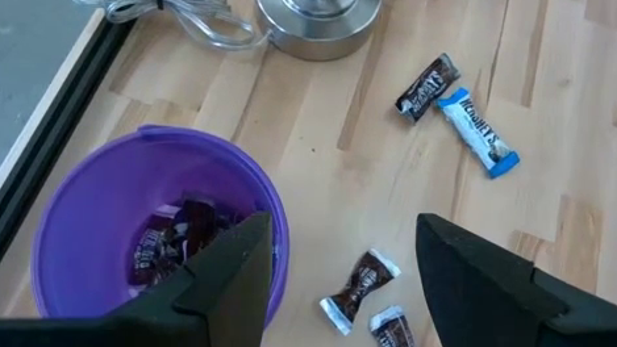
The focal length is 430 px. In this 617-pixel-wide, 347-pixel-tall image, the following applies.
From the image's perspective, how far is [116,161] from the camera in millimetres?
275

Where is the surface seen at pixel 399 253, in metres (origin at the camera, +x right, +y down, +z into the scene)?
(0.079, 0.070, 0.377)

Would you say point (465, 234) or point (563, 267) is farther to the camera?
point (563, 267)

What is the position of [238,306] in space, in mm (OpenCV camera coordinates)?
(-12, 23, 73)

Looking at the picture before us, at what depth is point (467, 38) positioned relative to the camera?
44.6 centimetres

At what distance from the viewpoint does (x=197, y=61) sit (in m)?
0.41

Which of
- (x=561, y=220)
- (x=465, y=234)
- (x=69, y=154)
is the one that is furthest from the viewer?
(x=561, y=220)

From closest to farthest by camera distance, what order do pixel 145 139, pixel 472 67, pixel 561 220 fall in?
pixel 145 139, pixel 561 220, pixel 472 67

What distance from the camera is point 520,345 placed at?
2.57 inches

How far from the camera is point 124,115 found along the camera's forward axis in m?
0.39

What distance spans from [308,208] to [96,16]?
0.28 metres

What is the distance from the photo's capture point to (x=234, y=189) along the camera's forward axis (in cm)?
32.6

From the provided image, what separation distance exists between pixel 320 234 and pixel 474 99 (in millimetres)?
209

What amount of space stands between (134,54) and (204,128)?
0.340 ft

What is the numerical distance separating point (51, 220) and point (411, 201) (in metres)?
0.28

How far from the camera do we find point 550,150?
0.42 metres

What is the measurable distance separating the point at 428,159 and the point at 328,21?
0.528 feet

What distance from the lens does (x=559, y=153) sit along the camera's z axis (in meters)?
0.42

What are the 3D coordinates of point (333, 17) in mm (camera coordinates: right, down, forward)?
(23, -147, 397)

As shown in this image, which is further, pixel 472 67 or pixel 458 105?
pixel 472 67

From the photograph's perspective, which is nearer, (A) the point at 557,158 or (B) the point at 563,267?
(B) the point at 563,267

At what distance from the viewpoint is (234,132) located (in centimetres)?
39.4

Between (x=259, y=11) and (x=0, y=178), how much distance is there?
0.886 ft
